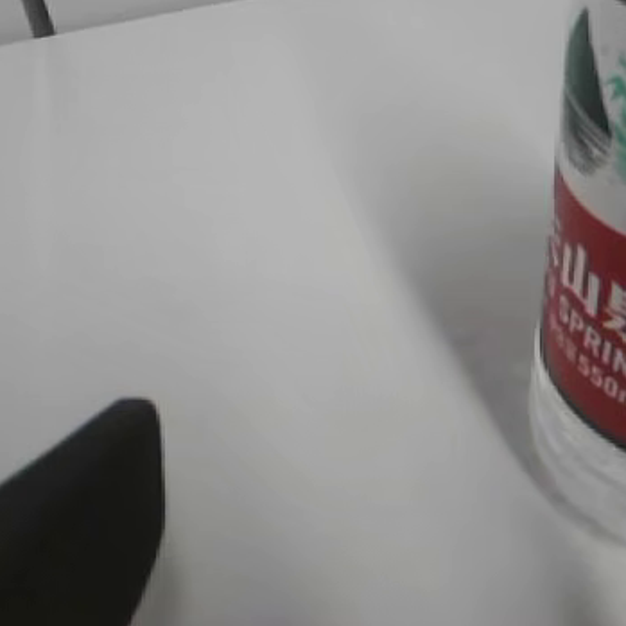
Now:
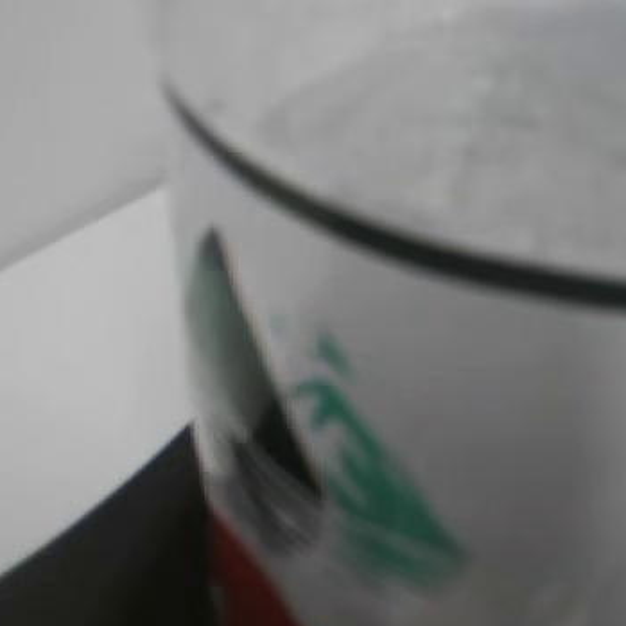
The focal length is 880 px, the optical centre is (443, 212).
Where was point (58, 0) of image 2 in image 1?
out of view
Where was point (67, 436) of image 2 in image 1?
[253, 128]
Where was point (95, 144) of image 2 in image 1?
out of view
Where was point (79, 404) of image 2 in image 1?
[265, 111]
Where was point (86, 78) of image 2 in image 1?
out of view
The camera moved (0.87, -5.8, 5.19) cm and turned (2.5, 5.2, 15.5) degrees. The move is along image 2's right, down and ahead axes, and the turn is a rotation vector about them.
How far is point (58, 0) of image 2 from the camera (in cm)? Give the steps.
Match in image 1: out of view, so can't triangulate
Depth ≈ 30.1 cm
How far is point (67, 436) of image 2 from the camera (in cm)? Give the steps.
Match in image 1: (253, 128)
Lens distortion: small
Without the rotation = (253, 128) rotated by (-2.5, -5.2, -15.5) degrees = (158, 230)
Disparity in y = 230 - 436 = -206 px
Pixels from centre = 230 - 212 = 18 px
Depth = (focal length × move down - pixels from centre × move ahead) / disparity = (880 × (-5.8) - 18 × 5.19) / (-206) = (-5104 - 93.42) / (-206) = -5197.42 / (-206) = 25.2 cm
